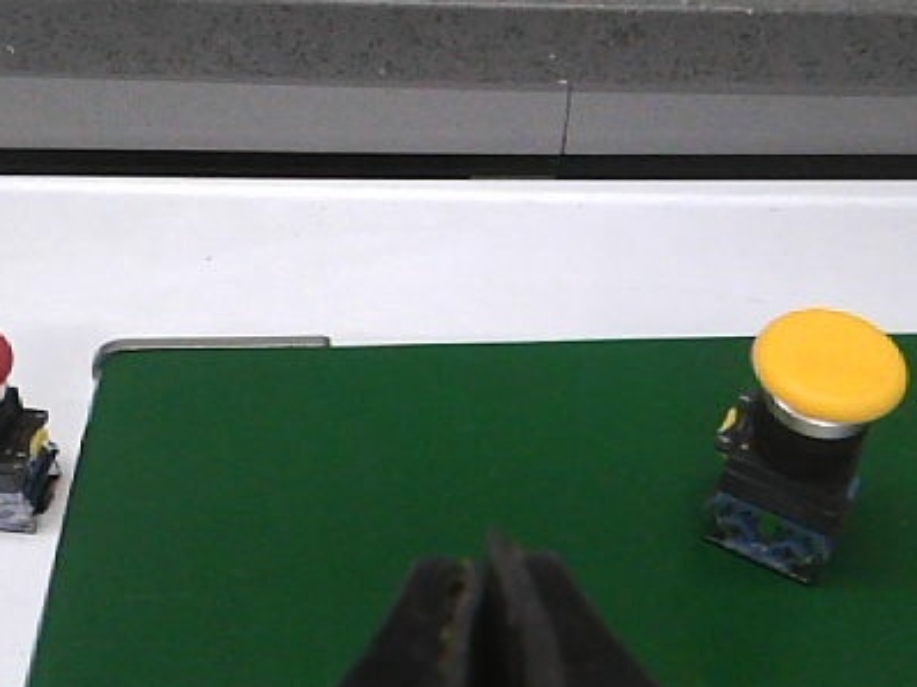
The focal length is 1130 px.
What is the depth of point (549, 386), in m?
0.38
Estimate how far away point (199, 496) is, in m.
0.34
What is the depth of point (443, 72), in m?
0.53
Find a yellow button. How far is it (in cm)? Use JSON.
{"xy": [825, 363], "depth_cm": 29.7}
